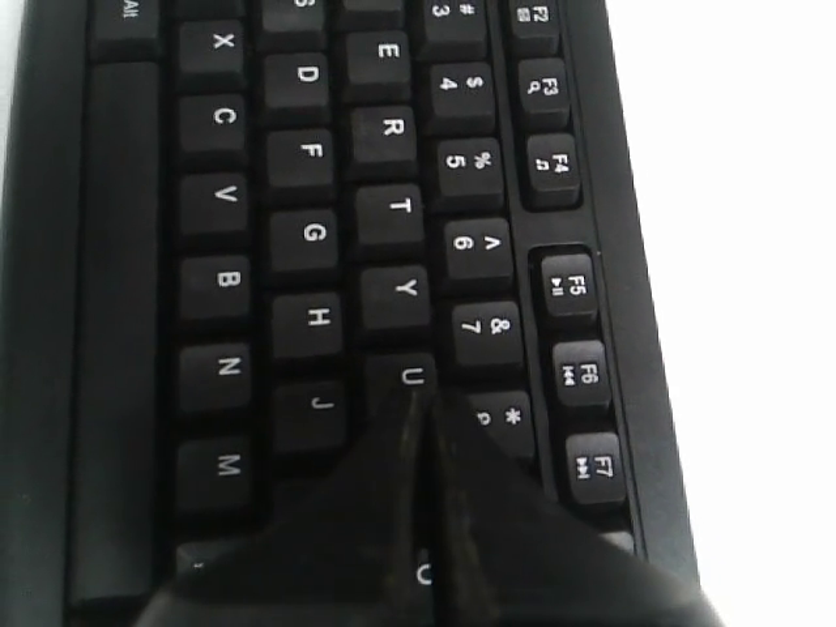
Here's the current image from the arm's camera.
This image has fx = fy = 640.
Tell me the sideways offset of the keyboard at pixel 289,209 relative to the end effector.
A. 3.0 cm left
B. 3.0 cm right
A
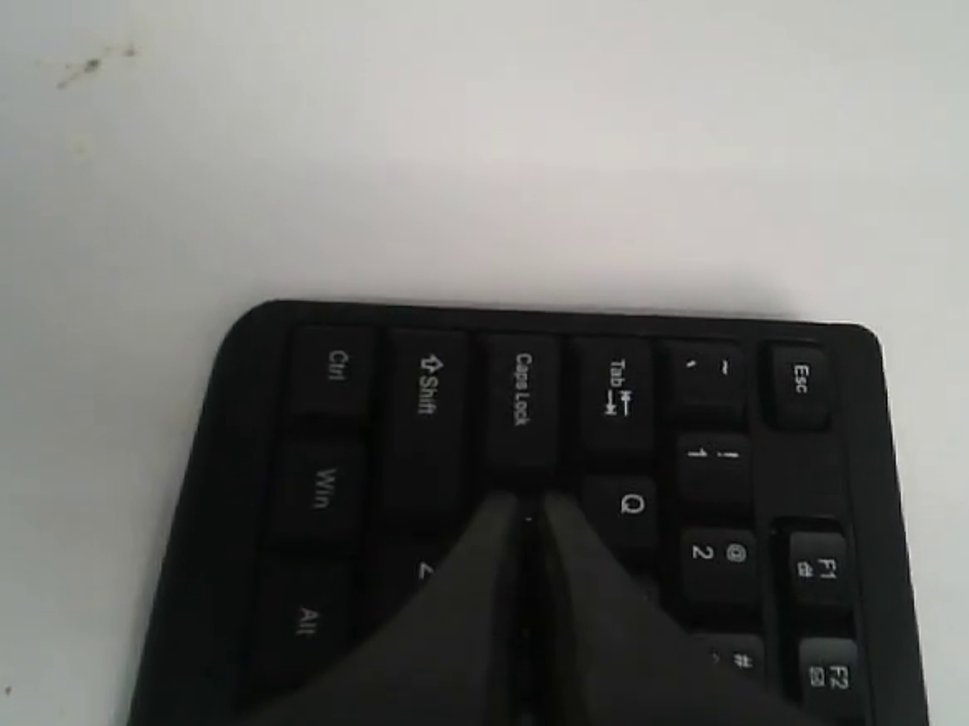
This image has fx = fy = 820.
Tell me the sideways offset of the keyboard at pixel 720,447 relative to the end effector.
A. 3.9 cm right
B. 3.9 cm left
A
